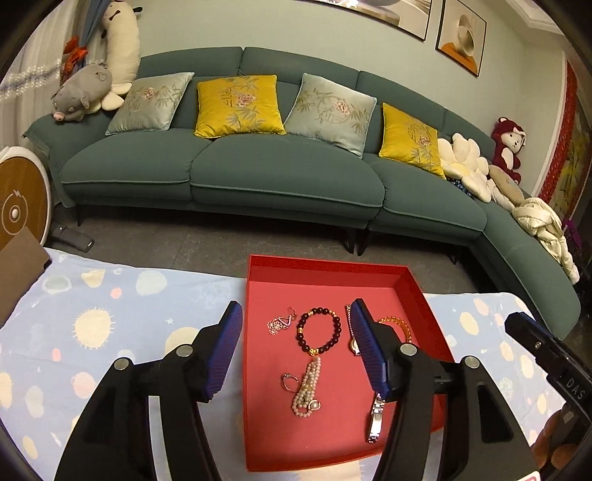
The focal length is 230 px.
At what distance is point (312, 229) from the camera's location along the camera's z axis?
1136 mm

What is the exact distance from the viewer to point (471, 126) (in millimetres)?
1210

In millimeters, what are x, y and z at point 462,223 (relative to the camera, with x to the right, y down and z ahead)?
(771, -119, 866)

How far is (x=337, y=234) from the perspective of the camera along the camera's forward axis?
1139mm

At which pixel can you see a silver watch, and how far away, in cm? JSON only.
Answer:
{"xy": [374, 418], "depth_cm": 17.8}

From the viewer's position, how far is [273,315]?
0.276 metres

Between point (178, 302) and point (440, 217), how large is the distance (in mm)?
979

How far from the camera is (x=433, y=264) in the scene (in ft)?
3.649

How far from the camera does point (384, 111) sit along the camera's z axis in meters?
1.082

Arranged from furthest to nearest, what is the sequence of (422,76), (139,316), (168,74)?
(422,76) > (168,74) > (139,316)

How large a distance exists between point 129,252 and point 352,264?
91.1 cm

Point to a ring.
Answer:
(288, 382)

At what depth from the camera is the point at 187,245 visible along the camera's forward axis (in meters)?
0.882

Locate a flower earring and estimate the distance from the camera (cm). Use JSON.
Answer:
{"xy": [280, 323], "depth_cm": 26.5}

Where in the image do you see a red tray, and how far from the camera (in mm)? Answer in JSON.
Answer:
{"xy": [326, 268], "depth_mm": 308}

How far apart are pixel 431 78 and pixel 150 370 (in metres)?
1.915

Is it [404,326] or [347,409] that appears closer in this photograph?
[347,409]

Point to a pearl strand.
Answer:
(307, 392)

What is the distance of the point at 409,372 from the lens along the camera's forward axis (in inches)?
2.49

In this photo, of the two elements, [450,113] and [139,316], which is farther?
[450,113]

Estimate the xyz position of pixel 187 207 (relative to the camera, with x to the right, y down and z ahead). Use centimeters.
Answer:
(-40.9, -15.2, 77.2)

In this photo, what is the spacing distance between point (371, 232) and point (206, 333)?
984mm

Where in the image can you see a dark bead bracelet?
[319,332]
